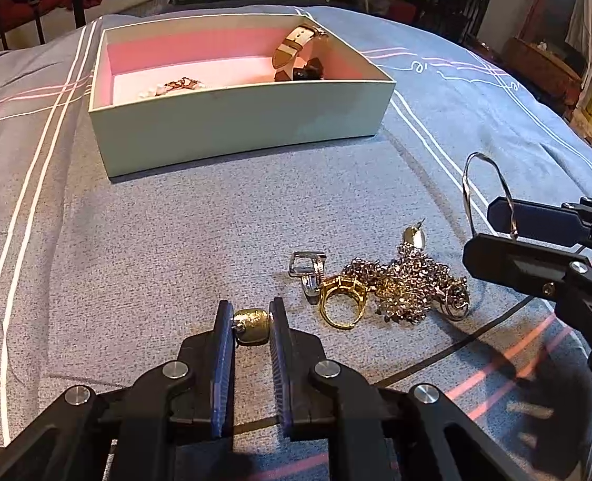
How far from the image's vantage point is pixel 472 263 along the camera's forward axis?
116mm

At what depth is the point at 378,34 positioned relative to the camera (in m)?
0.394

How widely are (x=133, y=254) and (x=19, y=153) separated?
162 mm

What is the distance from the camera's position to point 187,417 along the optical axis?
6.5cm

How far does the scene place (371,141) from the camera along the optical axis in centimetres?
23.5

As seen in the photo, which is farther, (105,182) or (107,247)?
(105,182)

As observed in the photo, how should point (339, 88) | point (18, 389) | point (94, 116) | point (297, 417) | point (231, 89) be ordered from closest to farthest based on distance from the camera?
point (297, 417) < point (18, 389) < point (94, 116) < point (231, 89) < point (339, 88)

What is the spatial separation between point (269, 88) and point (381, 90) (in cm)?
8.5

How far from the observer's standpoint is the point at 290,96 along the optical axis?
0.586 feet

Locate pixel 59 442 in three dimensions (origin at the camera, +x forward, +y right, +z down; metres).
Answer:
(0.045, -0.048, 0.045)

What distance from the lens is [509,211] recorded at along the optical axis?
14.2 cm

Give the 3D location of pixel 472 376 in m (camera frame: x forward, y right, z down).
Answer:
(0.131, 0.088, 0.066)

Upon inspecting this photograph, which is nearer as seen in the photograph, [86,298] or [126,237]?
[86,298]

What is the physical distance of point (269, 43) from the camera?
283 millimetres

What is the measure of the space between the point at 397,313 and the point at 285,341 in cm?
7.3

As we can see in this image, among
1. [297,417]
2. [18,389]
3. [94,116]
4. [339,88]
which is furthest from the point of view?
[339,88]

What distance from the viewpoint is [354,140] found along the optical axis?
0.762ft

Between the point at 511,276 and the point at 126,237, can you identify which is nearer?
the point at 511,276

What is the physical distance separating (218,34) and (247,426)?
30.7 cm

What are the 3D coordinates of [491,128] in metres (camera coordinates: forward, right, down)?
(0.297, 0.222, -0.119)

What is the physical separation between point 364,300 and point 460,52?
531 millimetres

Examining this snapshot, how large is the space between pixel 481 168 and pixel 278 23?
0.765 ft

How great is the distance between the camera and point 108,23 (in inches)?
12.28
